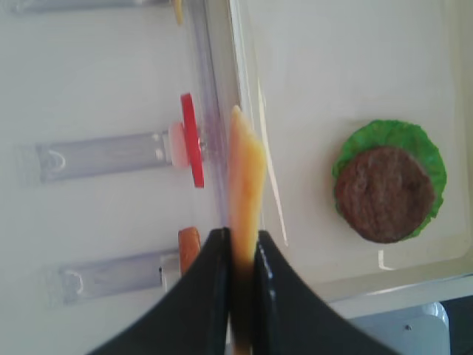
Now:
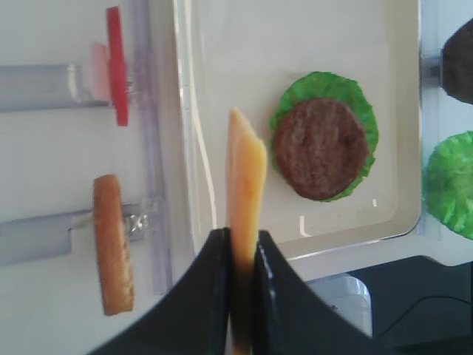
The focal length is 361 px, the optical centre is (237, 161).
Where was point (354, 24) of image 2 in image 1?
[416, 64]
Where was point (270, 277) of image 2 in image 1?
on the gripper
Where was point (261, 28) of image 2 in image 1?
[321, 80]
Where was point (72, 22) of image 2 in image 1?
[155, 96]
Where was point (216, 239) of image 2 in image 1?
on the gripper
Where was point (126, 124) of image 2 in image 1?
[202, 189]
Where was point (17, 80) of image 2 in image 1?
[114, 149]
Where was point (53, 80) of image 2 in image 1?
[142, 147]
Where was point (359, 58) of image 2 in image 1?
[423, 97]
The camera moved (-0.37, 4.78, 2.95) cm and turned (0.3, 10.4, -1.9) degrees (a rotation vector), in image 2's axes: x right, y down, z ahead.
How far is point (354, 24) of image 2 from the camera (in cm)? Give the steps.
Match in image 1: (416, 64)
Lens distortion: small
With the camera's turn undone = (416, 64) rotated by (-0.3, -10.4, 1.9) degrees = (343, 77)
Disparity in y = 77 - 24 = 53 px
Pixels from centre = 77 - 161 = -84 px
Depth = (focal length * move down - pixels from centre * move ahead) / disparity = (361 * 4.78 - (-84) * 2.95) / 53 = (1725.58 - (-247.8)) / 53 = 1973.38 / 53 = 37.2 cm
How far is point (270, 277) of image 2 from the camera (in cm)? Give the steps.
Match in image 1: it moves with the camera, so can't triangulate
Depth ≈ 8.6 cm
